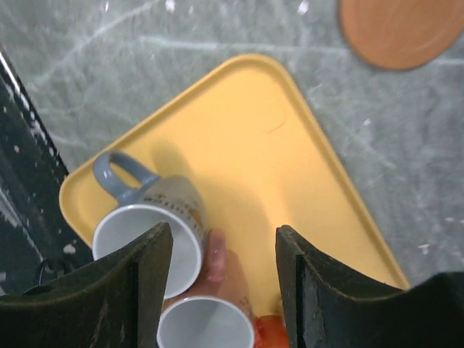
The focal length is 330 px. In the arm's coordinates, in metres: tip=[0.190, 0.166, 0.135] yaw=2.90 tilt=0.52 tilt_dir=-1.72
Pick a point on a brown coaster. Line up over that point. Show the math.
Brown coaster: at (398, 31)
Where the gripper would land: (240, 155)
Error right in the image: about 0.110 m
Error up in the image: about 0.092 m
Image right, in the arm's axes = (cos(yaw), sin(yaw)) = (cos(2.90), sin(2.90)) = (-0.971, 0.239)
Image up, in the arm's axes = (-sin(yaw), cos(yaw)) = (-0.239, -0.971)
Move = error right * image right + error up * image up = 0.110 * (-0.971, 0.239) + 0.092 * (-0.239, -0.971) = (-0.129, -0.063) m
New position = tip + move = (0.190, 0.166) + (-0.129, -0.063) = (0.061, 0.103) m
Length of the move = sqrt((-0.129)^2 + (-0.063)^2) = 0.144 m
Lined up before the move (within 0.02 m)? 0.144 >= 0.02, so no
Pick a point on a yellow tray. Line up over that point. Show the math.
Yellow tray: at (241, 132)
Where the gripper would land: (240, 155)
Error right in the image: about 0.001 m
Error up in the image: about 0.019 m
Image right, in the arm's axes = (cos(yaw), sin(yaw)) = (cos(2.90), sin(2.90)) = (-0.971, 0.239)
Image up, in the arm's axes = (-sin(yaw), cos(yaw)) = (-0.239, -0.971)
Move = error right * image right + error up * image up = 0.001 * (-0.971, 0.239) + 0.019 * (-0.239, -0.971) = (-0.006, -0.018) m
New position = tip + move = (0.190, 0.166) + (-0.006, -0.018) = (0.184, 0.148) m
Length of the move = sqrt((-0.006)^2 + (-0.018)^2) = 0.019 m
Lined up before the move (within 0.02 m)? 0.019 < 0.02, so yes
